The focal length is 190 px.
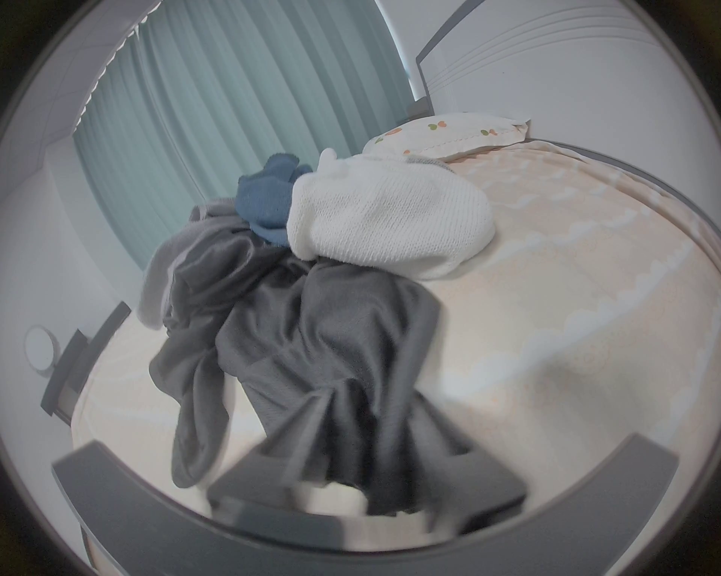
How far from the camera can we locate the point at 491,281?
0.11 metres

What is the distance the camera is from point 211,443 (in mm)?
82

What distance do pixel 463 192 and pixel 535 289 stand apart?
8.1 cm

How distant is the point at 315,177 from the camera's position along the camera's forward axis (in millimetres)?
121

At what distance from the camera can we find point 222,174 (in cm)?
114.0

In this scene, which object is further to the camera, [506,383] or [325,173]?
[325,173]

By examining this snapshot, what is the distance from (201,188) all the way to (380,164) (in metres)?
1.78

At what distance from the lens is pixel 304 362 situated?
134 millimetres

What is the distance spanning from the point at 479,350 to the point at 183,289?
0.21 metres

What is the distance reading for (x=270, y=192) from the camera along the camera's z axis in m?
0.14

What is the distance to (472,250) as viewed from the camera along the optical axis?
0.11m

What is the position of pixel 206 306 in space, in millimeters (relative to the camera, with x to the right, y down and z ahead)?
(-128, 15, 137)

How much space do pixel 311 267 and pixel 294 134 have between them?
1375 millimetres

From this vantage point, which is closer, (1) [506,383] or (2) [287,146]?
(1) [506,383]

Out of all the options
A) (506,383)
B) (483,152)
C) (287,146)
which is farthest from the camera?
(287,146)

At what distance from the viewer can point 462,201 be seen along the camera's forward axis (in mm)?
118

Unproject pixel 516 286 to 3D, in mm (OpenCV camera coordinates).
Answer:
(96, -1, 99)

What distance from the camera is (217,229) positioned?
173 mm

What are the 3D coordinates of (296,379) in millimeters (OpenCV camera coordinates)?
(-45, 65, 127)

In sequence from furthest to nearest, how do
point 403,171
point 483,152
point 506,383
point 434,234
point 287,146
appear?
point 287,146, point 483,152, point 403,171, point 434,234, point 506,383

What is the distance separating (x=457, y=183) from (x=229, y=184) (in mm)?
1663

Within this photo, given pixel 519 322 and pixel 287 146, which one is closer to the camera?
pixel 519 322

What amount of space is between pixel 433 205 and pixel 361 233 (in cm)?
5.2
